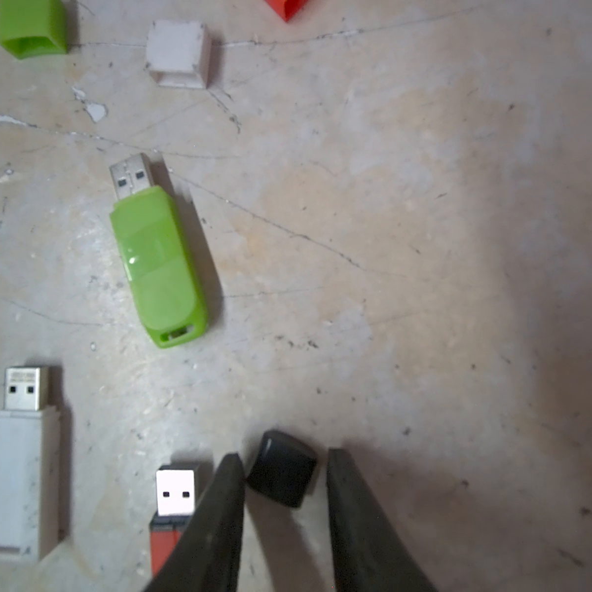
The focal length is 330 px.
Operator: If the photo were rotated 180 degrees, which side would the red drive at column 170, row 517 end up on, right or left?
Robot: right
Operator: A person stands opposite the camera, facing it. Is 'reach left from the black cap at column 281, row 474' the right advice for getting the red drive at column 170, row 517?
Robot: no
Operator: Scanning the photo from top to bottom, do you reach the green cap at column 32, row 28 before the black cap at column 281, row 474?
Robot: yes
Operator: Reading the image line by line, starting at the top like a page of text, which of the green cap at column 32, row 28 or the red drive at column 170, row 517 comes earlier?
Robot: the green cap
